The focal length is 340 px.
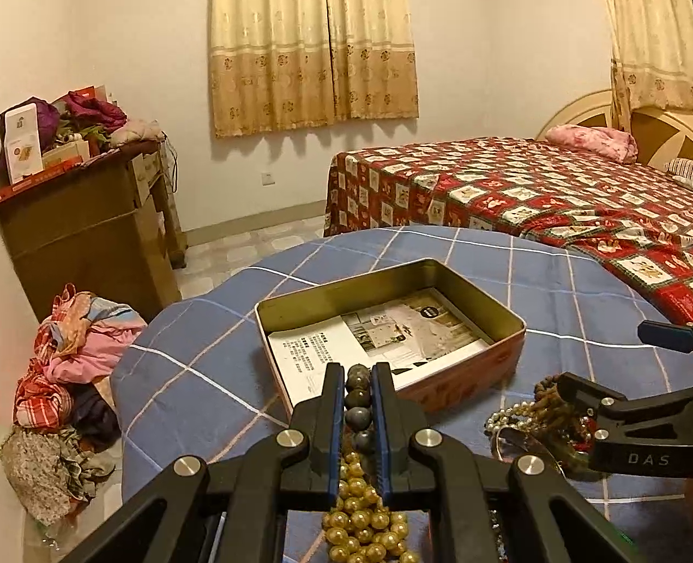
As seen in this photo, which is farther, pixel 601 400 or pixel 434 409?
pixel 434 409

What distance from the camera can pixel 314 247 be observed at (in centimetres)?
49.7

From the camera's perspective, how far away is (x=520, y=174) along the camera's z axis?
0.966m

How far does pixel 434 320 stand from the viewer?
338 millimetres

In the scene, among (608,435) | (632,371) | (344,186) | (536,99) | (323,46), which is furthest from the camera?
(536,99)

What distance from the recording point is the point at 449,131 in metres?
2.602

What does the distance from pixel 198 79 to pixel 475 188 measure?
1915mm

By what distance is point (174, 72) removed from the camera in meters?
1.634

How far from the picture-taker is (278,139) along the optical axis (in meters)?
2.153

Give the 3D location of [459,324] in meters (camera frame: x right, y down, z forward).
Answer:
(0.116, 0.044, 0.329)

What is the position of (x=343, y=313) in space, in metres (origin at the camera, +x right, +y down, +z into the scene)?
(-0.003, 0.034, 0.356)

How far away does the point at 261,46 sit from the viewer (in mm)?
1744

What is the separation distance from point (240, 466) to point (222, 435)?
18.9 cm

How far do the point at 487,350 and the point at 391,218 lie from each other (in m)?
0.958

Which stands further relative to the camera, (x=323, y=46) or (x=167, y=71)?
(x=323, y=46)

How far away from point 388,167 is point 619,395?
1.081m

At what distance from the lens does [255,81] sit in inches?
72.72

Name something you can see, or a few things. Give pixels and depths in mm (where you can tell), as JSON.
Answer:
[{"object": "blue checked tablecloth", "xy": [220, 346], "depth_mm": 313}, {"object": "gold bead strand", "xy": [370, 537]}, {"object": "brown cabinet", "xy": [95, 237], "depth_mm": 913}, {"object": "tin", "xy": [460, 390], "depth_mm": 235}]
